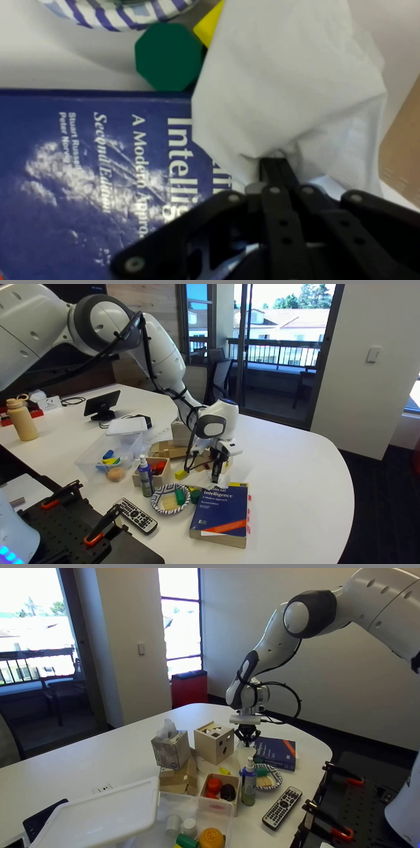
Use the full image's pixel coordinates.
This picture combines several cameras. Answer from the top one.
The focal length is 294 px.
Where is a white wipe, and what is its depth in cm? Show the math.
Pixel: (282, 88)
Edges: (195, 89), (386, 99)
Span in the image = sqrt((386 - 195)^2 + (99 - 89)^2) = 191 px
Real span ≈ 9.5 cm
Distance = focal length * real span / span in the image = 294 * 9.5 / 191 = 14.6 cm
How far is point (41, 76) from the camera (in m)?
0.21
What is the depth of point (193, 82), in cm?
17.0
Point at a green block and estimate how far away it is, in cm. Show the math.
Pixel: (169, 56)
Edges: (144, 33), (195, 80)
Span in the image = sqrt((195 - 144)^2 + (80 - 33)^2) = 69 px
Real span ≈ 3.8 cm
Distance = focal length * real span / span in the image = 294 * 3.8 / 69 = 16.2 cm
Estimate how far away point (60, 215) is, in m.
0.19
